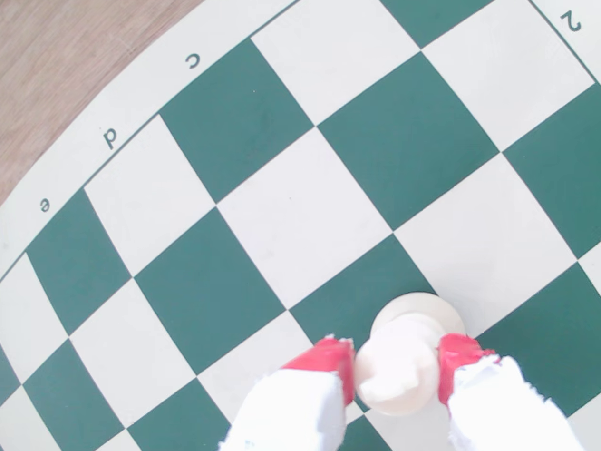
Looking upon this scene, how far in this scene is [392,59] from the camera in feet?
0.529

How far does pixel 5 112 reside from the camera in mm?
199

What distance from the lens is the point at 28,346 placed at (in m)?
0.192

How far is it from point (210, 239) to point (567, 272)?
4.07 inches

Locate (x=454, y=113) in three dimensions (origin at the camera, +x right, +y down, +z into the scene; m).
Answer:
(0.042, -0.031, 0.157)

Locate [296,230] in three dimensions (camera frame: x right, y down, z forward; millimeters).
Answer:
(-1, 1, 167)

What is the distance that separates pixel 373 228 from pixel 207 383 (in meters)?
0.070

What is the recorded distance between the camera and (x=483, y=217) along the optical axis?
154 millimetres

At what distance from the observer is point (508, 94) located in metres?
0.153

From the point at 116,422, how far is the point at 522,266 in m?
0.141

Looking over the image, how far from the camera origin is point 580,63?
14.8 cm

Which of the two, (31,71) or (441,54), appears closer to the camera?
(441,54)

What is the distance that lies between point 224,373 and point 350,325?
0.042m

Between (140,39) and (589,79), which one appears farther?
(140,39)

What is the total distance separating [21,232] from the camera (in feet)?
0.634

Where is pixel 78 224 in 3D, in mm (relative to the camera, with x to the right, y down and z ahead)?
(-77, -1, 186)

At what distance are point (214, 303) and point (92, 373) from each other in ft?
0.186

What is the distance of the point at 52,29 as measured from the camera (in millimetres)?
194

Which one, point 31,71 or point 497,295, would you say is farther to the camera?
point 31,71

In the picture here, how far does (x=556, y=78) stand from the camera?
0.150 m
